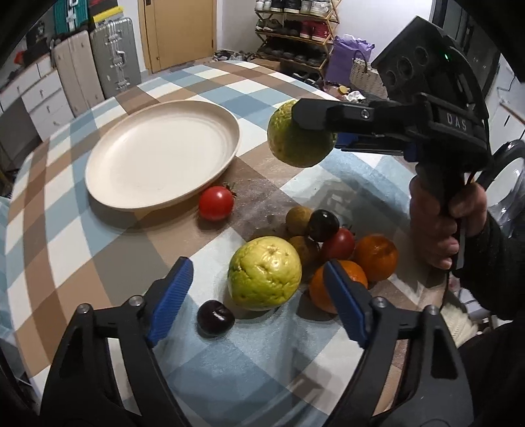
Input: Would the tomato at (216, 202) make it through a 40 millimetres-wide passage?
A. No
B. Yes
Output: B
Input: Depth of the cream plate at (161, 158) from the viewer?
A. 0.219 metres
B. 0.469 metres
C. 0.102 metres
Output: A
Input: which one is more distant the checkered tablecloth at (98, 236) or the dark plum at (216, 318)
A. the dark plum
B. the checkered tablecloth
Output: B
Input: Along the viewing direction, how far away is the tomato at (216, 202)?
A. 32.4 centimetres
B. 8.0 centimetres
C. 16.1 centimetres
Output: C
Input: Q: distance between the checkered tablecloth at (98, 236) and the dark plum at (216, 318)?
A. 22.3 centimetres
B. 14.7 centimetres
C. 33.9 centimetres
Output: B
